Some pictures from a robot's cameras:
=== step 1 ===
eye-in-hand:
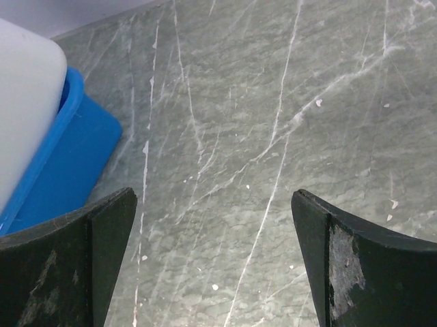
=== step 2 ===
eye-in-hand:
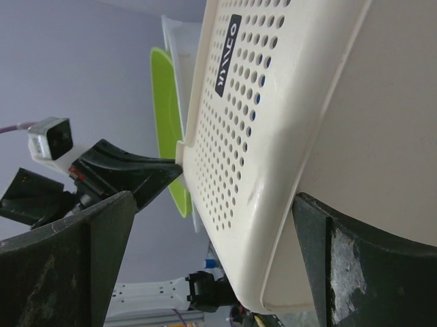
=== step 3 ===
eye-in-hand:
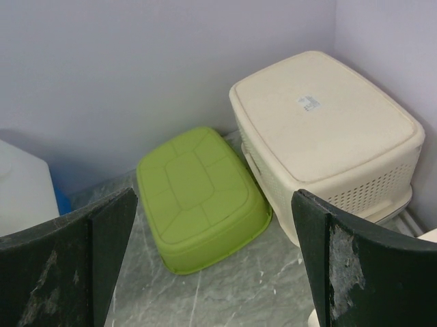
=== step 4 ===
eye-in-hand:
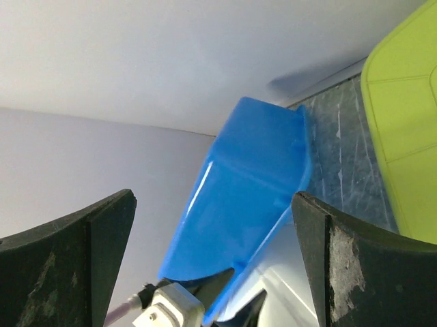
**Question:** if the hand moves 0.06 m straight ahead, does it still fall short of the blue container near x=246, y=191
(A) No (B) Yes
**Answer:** B

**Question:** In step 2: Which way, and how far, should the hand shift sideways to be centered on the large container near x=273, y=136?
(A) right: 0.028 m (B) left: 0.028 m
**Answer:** A

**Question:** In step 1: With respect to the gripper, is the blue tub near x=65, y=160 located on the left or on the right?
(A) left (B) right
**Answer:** A

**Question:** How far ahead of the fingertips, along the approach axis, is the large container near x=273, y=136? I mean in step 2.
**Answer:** 0.012 m

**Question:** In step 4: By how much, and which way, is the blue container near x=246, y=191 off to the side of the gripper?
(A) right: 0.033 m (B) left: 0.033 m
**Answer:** A

